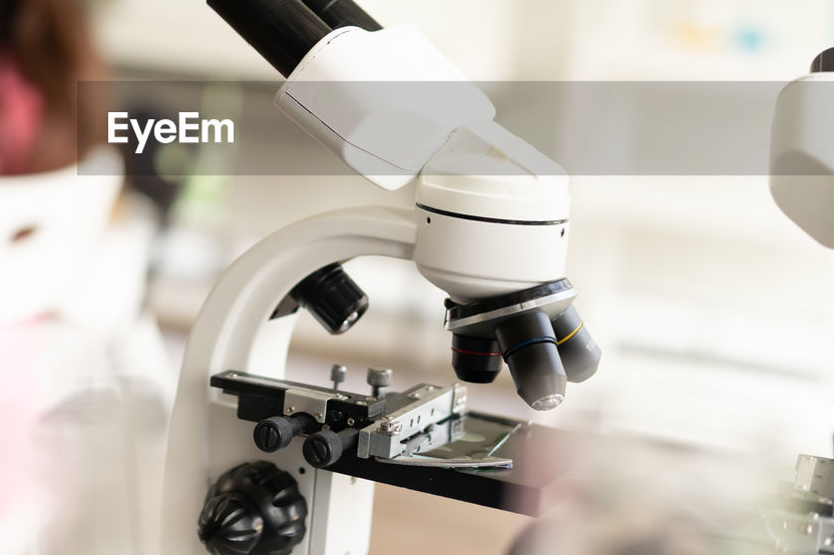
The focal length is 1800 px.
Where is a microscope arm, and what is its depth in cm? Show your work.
Pixel: (261, 353)
Opposite edges: (163, 537), (333, 211)
Apparent size = √((333 − 163)² + (537 − 211)²) = 368 px
Physical size ≈ 21.2 cm
Depth = focal length × physical size ÷ apparent size = 1800 × 21.2 ÷ 368 = 103.7 cm
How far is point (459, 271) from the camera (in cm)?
94.6
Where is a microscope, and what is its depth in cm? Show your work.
Pixel: (446, 234)
Opposite edges: (323, 553), (420, 34)
Apparent size = √((420 − 323)² + (553 − 34)²) = 528 px
Physical size ≈ 28.7 cm
Depth = focal length × physical size ÷ apparent size = 1800 × 28.7 ÷ 528 = 97.8 cm
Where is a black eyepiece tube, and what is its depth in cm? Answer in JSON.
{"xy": [266, 14], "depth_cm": 95.9}
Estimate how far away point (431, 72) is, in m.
0.946
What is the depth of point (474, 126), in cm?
95.2
